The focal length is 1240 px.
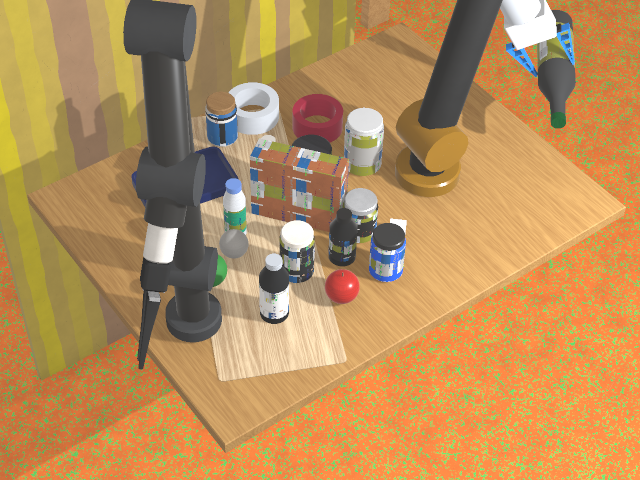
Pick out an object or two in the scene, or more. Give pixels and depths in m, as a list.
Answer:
- jar (364, 141): 2.488 m
- bottle (556, 71): 2.501 m

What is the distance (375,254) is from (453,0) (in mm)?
2249

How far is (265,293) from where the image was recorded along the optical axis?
88.40 inches

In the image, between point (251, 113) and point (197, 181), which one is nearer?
point (197, 181)

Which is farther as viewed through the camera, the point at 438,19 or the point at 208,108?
the point at 438,19

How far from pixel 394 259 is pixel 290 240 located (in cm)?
20.1

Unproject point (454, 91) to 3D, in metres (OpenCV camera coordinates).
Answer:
(0.258, -0.285, 2.373)

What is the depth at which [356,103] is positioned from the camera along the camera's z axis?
8.917 feet

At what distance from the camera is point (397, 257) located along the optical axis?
2326 millimetres

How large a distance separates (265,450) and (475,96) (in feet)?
3.445

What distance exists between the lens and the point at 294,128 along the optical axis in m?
2.637

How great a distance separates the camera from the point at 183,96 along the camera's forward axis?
177.2 centimetres

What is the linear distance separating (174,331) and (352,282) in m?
0.341

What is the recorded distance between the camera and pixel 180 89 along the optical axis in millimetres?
1763

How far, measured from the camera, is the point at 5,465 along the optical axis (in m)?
3.083

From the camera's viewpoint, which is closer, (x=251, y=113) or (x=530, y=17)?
(x=530, y=17)

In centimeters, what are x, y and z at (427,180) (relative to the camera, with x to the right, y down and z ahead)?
(21.8, -12.1, 251.6)

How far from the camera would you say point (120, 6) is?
260.7 cm
